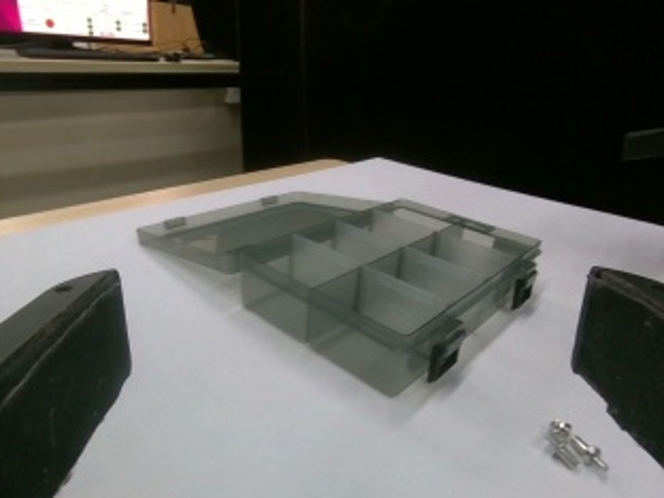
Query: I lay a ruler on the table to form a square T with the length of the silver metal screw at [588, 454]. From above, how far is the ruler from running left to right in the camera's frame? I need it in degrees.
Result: 38
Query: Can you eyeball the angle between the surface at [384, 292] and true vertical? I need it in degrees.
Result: 2
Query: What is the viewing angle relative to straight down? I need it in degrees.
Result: 66
